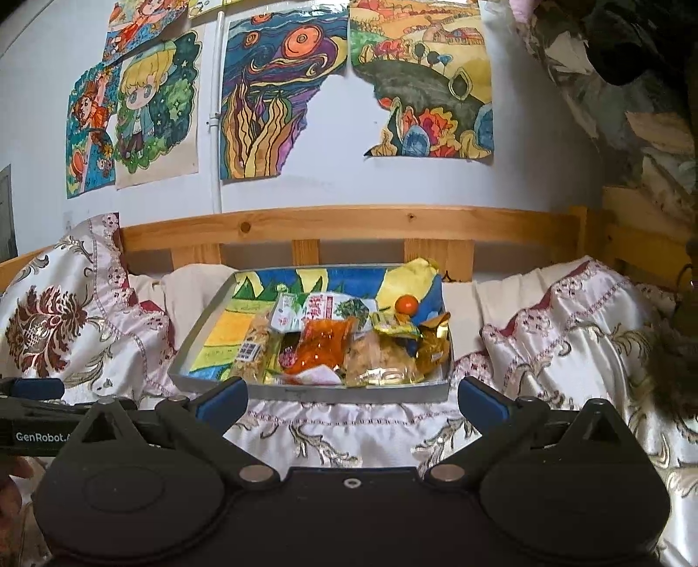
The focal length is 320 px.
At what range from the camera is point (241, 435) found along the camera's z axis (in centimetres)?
31.0

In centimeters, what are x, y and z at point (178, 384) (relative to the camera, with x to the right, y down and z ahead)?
(-22.8, 10.9, 37.5)

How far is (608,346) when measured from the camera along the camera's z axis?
0.257 meters

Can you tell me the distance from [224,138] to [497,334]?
0.586 m

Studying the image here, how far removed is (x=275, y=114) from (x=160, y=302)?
397 mm

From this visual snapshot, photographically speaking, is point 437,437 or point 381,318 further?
point 381,318

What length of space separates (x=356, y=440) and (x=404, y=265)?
0.985 feet

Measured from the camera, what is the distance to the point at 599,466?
46 millimetres

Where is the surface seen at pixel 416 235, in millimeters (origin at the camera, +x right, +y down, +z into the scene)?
(103, -106, 512)

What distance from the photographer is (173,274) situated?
1.759ft

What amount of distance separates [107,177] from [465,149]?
2.673 ft

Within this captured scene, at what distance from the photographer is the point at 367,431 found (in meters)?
0.305

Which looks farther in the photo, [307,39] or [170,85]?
[170,85]

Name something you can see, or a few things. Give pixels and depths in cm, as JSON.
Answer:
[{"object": "tray", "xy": [349, 392], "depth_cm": 33.7}]

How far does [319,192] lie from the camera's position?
57.6 centimetres

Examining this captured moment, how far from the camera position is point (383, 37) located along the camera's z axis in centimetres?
45.5

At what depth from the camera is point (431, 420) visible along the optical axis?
0.977 feet

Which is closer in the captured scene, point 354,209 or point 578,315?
point 578,315
